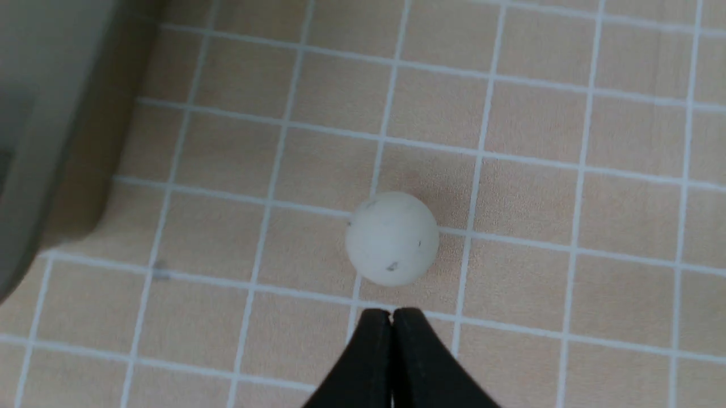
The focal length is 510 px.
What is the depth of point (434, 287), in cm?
23.5
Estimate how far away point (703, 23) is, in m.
0.26
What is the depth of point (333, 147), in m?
0.25
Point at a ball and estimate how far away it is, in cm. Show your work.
Pixel: (392, 234)
Opposite edges: (345, 239), (438, 239)
Apparent span = 438 - 345 = 93 px
Physical span ≈ 3.8 cm
Distance = focal length * physical span / apparent span = 510 * 3.8 / 93 = 20.8 cm
